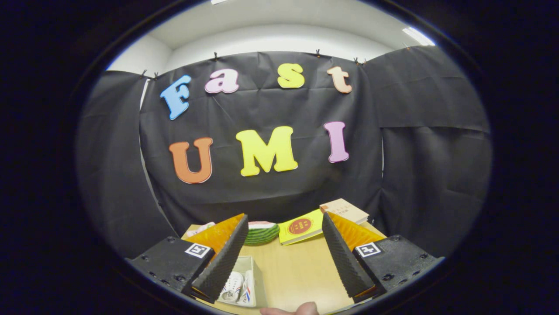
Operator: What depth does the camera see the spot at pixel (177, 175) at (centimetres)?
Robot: 67.3
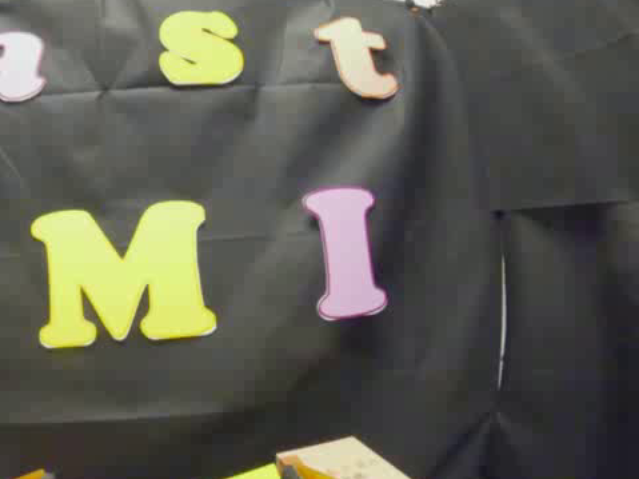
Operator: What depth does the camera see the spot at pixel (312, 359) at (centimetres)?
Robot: 87.0
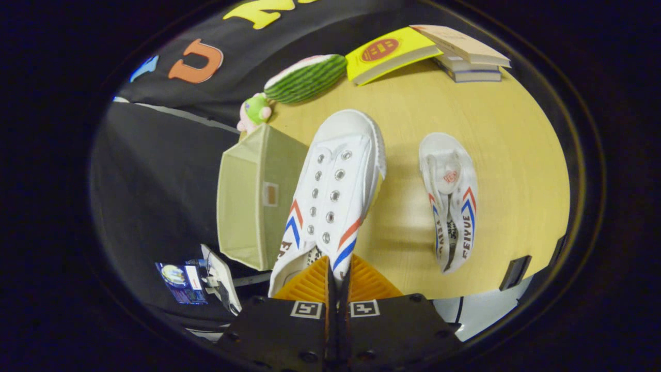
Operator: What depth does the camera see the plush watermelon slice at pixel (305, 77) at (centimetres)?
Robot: 35.5
